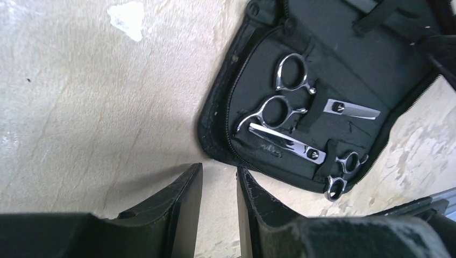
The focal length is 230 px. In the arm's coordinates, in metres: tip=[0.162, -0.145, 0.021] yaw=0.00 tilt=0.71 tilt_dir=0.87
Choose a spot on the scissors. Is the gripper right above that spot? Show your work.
Scissors: pixel (257, 114)
Going straight down, the gripper lands at: (211, 162)
Offset right in the image ~ 0.031 m
Offset up in the image ~ 0.032 m
Image right, in the arm's axes = (cos(yaw), sin(yaw)) = (cos(0.00), sin(0.00)) = (1.000, 0.000)
Image up, in the arm's axes = (-sin(yaw), cos(yaw)) = (0.000, 1.000)
Move = offset right * image right + offset up * image up = 0.031 * (1.000, 0.000) + 0.032 * (0.000, 1.000) = (0.031, 0.032) m
Goal = tip + move = (0.162, -0.145) + (0.031, 0.032) = (0.193, -0.113) m
Length of the move = sqrt(0.031**2 + 0.032**2) = 0.045 m
Lined up (within 0.02 m)? 0.045 >= 0.02, so no
